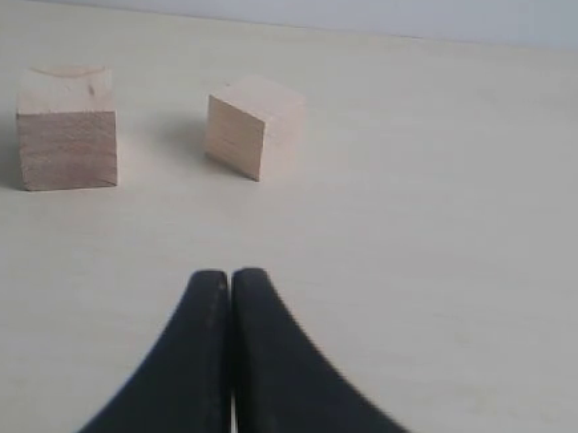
What is the separation between the fingertips and the second-largest cube seen at (x=68, y=129)? Use a full sentence. The separation between the fingertips and the second-largest cube seen at (x=68, y=129) measures 0.303 m.
